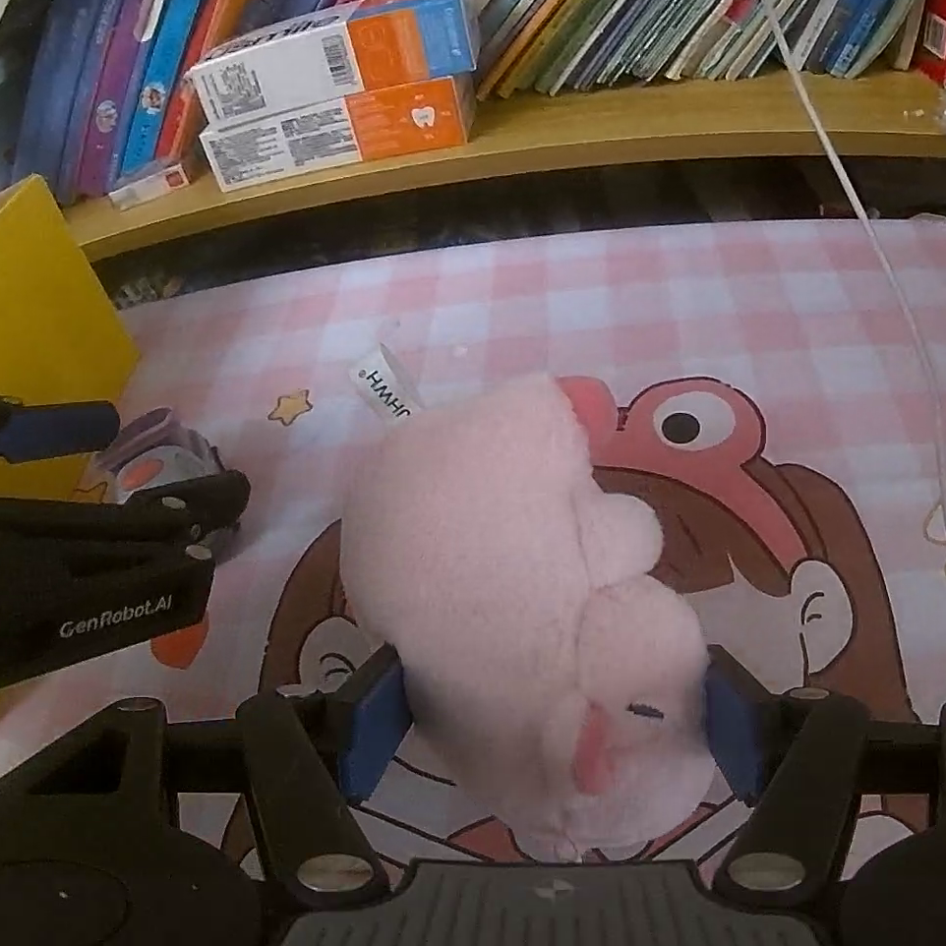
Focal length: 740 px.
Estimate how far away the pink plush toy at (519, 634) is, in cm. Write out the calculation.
Real span ~ 5.7 cm
Edge pixels: (412, 697), (662, 552)
Span in the image = sqrt((662 - 412)**2 + (697 - 552)**2) = 289 px
Depth = focal length * real span / span in the image = 740 * 5.7 / 289 = 14.6 cm
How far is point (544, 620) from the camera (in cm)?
12.7
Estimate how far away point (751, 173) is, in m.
0.478
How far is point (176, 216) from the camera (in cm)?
36.0
